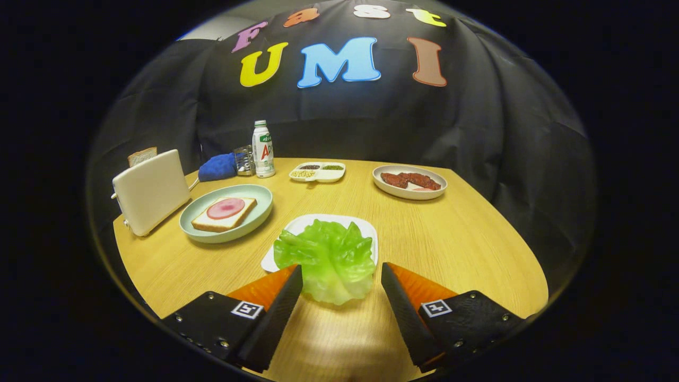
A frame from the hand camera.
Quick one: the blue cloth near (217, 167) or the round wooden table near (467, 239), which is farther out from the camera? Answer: blue cloth
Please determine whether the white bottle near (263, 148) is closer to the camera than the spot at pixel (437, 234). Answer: Nope
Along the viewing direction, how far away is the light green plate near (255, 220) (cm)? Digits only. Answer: 24.7
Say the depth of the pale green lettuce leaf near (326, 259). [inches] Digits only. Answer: 5.7
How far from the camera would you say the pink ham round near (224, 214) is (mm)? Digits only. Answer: 262
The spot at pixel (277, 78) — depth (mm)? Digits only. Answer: 574
